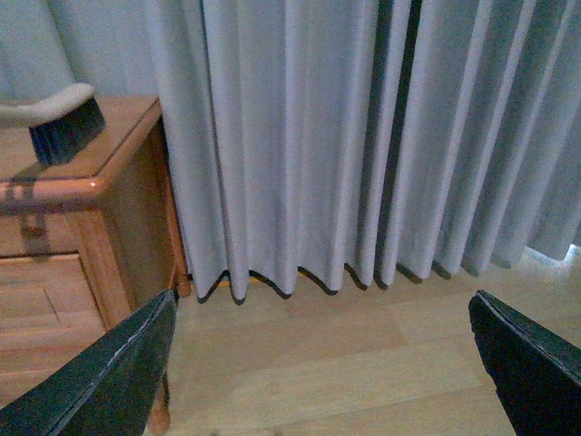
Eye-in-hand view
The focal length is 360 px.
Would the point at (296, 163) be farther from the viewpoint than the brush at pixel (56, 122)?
Yes
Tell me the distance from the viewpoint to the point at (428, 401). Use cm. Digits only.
70.6
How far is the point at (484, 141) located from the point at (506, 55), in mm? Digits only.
175
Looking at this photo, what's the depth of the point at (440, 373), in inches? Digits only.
29.9
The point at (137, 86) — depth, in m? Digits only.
0.722
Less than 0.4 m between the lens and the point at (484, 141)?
No
